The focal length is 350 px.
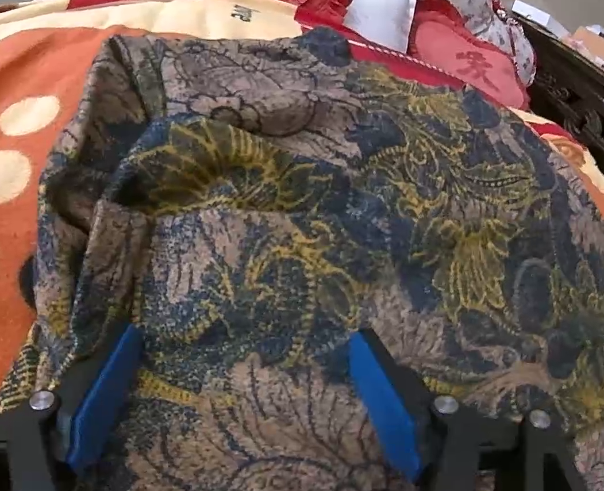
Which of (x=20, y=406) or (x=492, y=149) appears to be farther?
(x=492, y=149)

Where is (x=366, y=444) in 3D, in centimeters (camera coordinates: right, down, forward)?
(2.3, 6.4, 10.0)

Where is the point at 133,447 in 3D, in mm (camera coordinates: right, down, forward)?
(-45, 59, 80)

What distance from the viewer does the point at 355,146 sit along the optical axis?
17.3cm

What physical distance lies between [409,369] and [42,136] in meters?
0.177

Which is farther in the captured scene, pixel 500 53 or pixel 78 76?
pixel 500 53

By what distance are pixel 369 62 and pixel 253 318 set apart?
7.23 inches

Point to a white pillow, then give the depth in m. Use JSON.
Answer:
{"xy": [379, 2], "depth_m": 0.615}

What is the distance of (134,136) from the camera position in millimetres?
131

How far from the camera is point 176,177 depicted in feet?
0.405

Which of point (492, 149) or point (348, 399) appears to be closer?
point (348, 399)

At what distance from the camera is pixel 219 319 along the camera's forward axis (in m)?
0.108

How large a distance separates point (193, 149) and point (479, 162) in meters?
0.174

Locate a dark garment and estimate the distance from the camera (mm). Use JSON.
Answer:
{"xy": [315, 203], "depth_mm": 155}

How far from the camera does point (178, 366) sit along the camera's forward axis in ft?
0.326

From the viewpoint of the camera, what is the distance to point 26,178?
0.115 meters

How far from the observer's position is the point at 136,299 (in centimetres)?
10.7

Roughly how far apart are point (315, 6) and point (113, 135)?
0.541 metres

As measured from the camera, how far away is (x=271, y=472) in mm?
88
